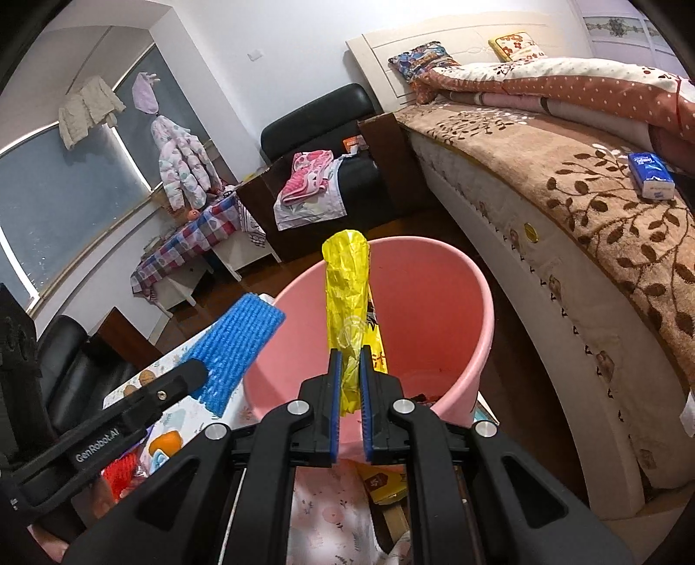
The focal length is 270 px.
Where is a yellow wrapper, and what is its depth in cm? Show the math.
Position in the image: (346, 250)
Edge pixels: (327, 325), (375, 318)
Apparent size = √((375 - 327)² + (325 - 318)²) = 49 px
Real size ≈ 2.4 cm
Distance = focal length × real size / apparent size = 270 × 2.4 / 49 = 13.2 cm
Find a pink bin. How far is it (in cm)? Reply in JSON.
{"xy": [433, 299], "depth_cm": 27.7}
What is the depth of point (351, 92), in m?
1.43
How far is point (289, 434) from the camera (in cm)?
6.7
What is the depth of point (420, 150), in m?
1.01
